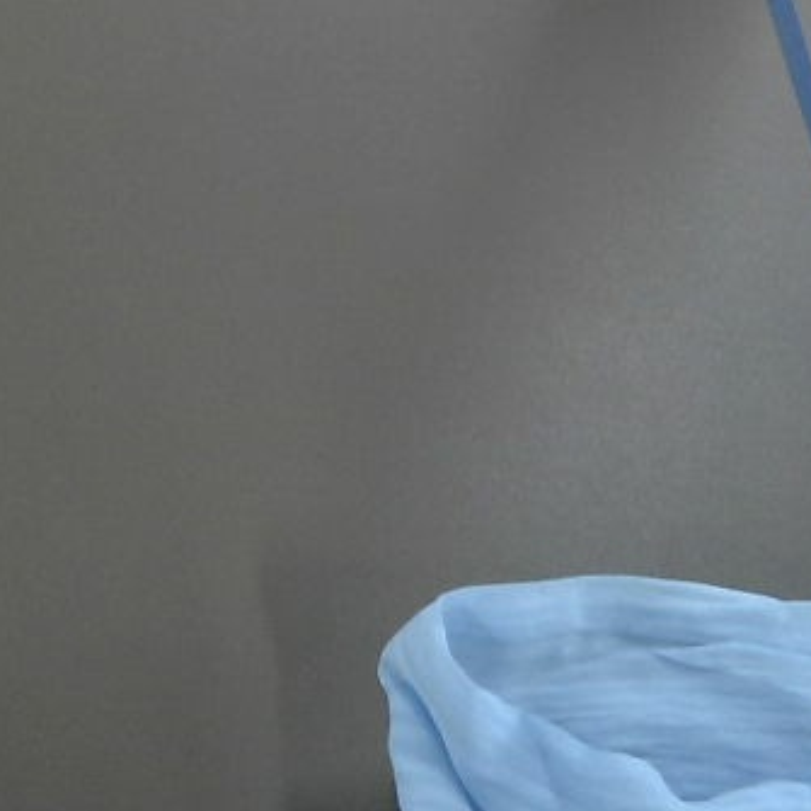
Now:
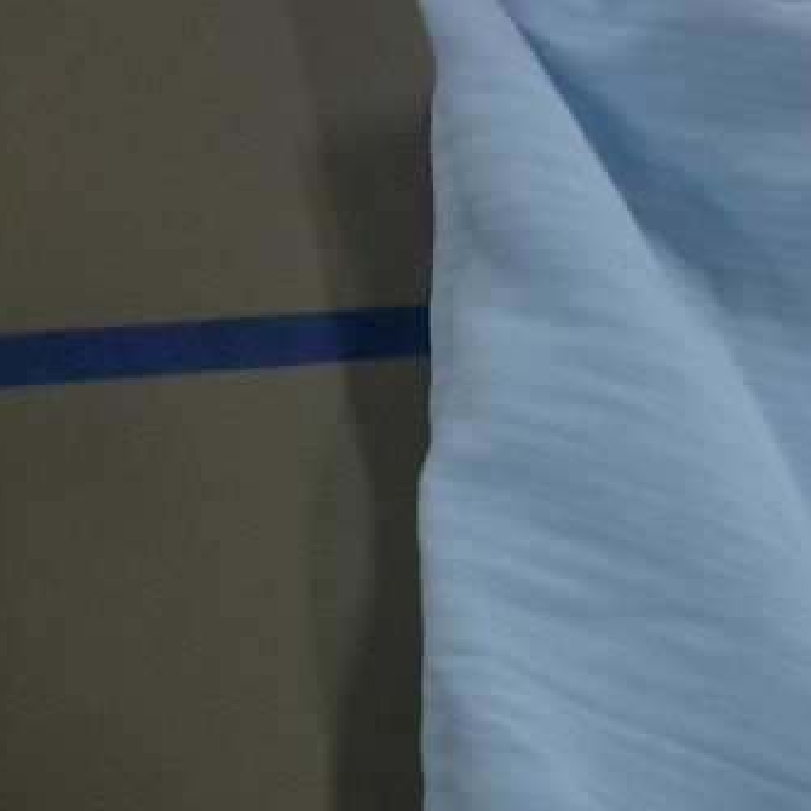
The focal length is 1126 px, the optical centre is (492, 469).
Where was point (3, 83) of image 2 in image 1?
[7, 778]
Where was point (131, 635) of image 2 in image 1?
out of view
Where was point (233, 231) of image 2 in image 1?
out of view
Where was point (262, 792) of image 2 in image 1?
out of view
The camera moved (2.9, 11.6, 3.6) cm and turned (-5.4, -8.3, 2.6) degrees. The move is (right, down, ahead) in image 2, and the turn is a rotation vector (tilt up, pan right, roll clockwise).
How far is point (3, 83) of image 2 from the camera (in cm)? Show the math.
In image 1: (7, 778)
Lens distortion: small
Without the rotation = (7, 778) rotated by (5.4, 8.3, -2.6) degrees = (209, 671)
Parallax in y = 671 - 83 = 588 px
Pixels from centre = 671 - 469 = 202 px
Depth = (focal length * move down - pixels from centre * move ahead) / parallax = (1126 * 11.6 - 202 * 3.6) / 588 = (13061.6 - 727.2) / 588 = 12334.4 / 588 = 21.0 cm
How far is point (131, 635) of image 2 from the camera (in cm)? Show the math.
In image 1: out of view, so can't triangulate
Depth ≈ 17.1 cm
